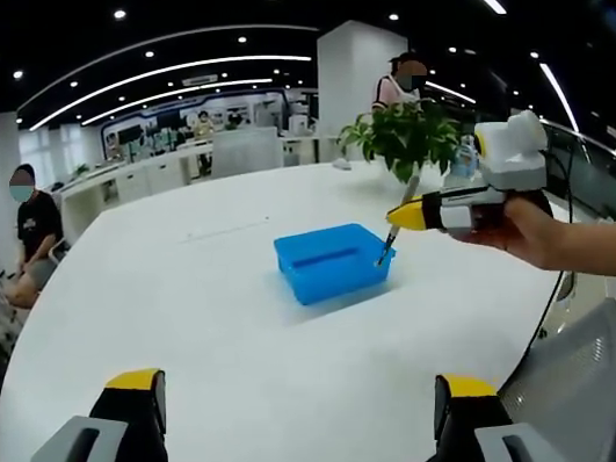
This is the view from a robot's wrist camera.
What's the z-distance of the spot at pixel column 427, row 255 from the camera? Roughly 45.0 centimeters from the viewpoint.
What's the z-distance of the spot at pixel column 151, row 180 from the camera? Roughly 212.9 centimeters from the viewpoint.
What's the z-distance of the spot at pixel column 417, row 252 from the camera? Roughly 46.4 centimeters from the viewpoint.
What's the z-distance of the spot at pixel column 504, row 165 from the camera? Roughly 16.2 centimeters from the viewpoint.
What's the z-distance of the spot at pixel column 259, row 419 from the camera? Roughly 19.0 centimeters from the viewpoint.
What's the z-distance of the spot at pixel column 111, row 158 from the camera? Roughly 358.0 centimeters from the viewpoint.
